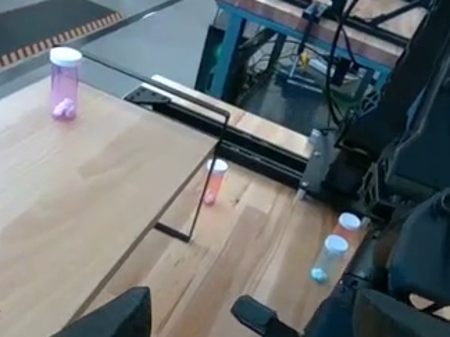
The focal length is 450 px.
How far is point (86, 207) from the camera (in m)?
0.349
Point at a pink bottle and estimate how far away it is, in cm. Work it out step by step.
Position in the image: (65, 57)
Opposite edges: (65, 47), (65, 119)
Span in the image = 119 - 47 = 72 px
Actual span ≈ 6.6 cm
Distance = focal length × actual span / span in the image = 450 × 6.6 / 72 = 41.2 cm
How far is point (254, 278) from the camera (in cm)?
55.1
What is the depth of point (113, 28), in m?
3.168
